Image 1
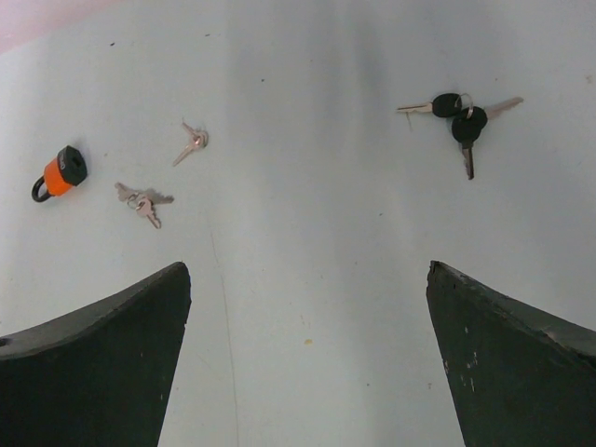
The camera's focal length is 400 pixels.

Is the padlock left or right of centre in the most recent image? Left
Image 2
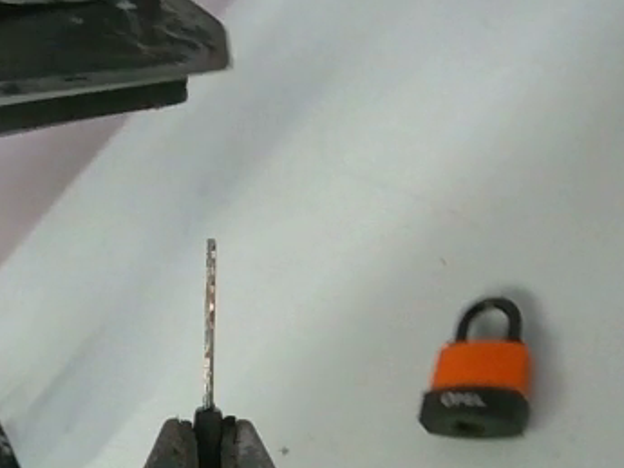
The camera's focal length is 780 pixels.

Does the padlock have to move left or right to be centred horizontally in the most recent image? Left
